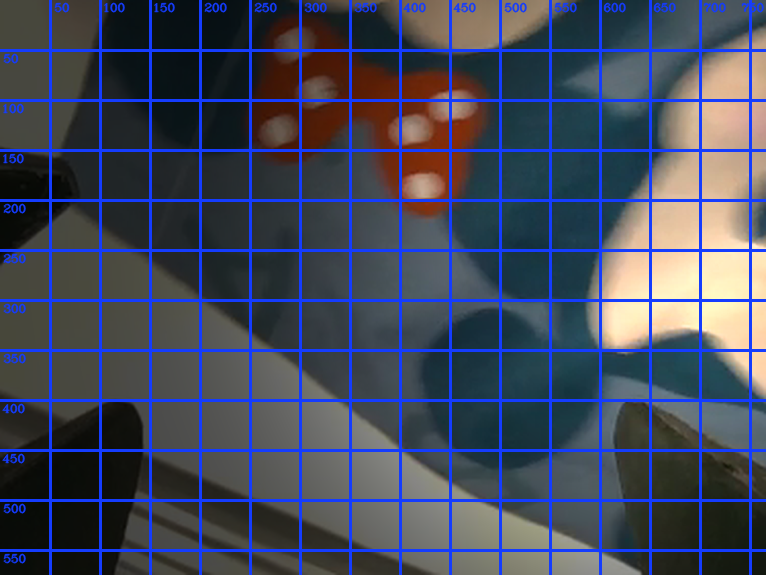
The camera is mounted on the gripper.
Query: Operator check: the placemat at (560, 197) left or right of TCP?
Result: Right
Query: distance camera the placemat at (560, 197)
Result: 10.1 inches
